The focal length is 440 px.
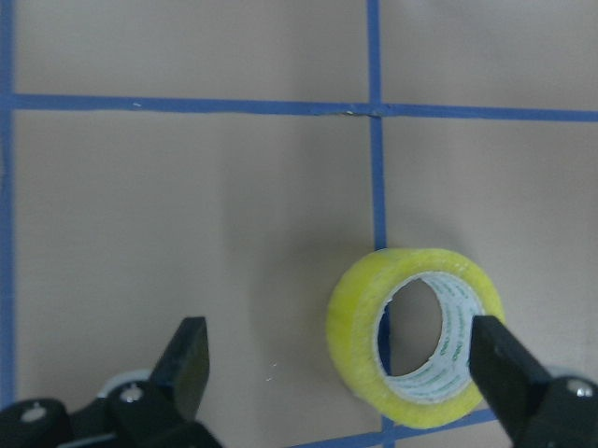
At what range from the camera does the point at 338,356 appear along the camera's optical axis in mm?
274

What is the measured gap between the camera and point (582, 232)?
0.37 metres

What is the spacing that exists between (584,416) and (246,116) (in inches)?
9.99

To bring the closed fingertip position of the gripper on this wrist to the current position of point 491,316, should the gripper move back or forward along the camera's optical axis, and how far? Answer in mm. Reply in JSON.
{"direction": "back", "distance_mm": 21}

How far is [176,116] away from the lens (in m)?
0.28

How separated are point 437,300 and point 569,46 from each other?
0.25m

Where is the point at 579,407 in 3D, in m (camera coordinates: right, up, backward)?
(0.058, -0.040, -0.093)

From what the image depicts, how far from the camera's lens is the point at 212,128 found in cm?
28.9

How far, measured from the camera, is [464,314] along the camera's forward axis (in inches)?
11.86

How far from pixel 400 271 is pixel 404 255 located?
0.01 m

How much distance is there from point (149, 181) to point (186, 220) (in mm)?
34

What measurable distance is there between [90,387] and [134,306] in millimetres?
54

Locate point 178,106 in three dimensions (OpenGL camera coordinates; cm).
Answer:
(-8.3, 7.5, -28.3)

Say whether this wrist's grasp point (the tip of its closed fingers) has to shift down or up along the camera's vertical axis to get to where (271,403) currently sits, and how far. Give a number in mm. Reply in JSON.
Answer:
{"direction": "down", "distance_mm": 83}

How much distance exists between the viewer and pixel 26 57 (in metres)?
0.26

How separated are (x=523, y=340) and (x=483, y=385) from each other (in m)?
0.25

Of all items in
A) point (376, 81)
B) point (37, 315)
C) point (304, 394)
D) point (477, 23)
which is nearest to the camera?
point (37, 315)

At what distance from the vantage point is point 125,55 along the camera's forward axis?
0.28m

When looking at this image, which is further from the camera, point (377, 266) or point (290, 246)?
point (290, 246)

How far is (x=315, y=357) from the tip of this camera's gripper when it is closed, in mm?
154

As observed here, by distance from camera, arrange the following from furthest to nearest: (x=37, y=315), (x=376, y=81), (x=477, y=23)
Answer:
(x=477, y=23)
(x=376, y=81)
(x=37, y=315)

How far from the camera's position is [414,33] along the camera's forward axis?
0.33 meters

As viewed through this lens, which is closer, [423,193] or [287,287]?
[287,287]

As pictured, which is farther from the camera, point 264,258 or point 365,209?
point 365,209

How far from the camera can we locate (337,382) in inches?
12.09

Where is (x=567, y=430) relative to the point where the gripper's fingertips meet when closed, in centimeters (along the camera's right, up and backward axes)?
(3.9, -0.1, 7.6)

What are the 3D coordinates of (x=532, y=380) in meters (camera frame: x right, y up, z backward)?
(0.055, -0.039, -0.107)
